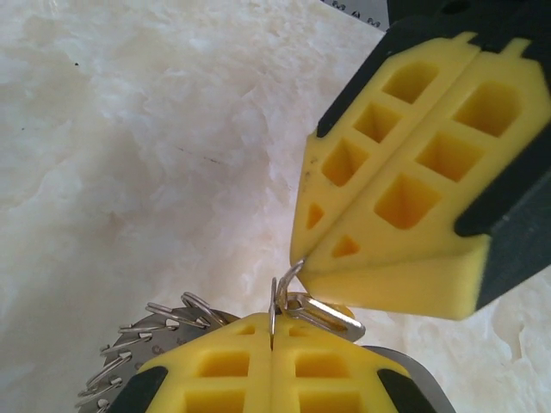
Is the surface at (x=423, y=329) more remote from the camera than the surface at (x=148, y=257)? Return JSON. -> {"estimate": true}
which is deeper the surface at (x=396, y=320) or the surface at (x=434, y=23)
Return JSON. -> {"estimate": "surface at (x=396, y=320)"}
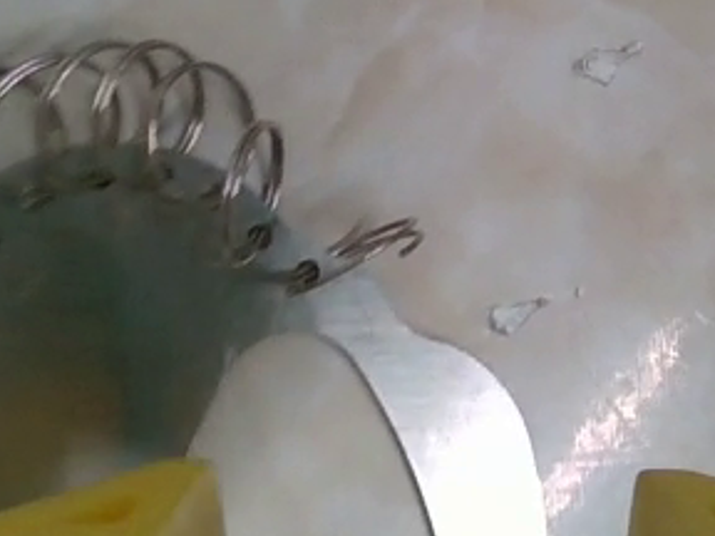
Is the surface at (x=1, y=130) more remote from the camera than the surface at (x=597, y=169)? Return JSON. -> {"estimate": false}
